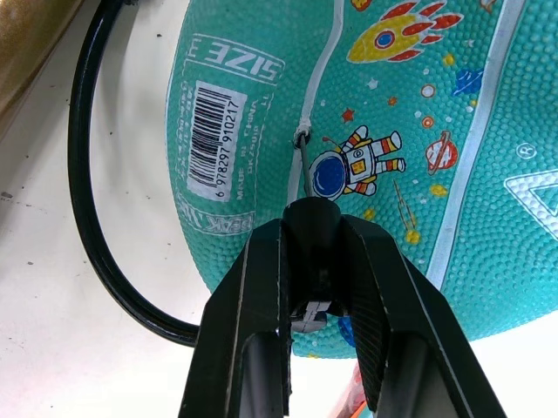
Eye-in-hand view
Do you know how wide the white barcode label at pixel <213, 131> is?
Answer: 0.013 meters
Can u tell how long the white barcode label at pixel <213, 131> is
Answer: 0.033 meters
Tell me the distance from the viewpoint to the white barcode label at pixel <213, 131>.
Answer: 0.101 meters
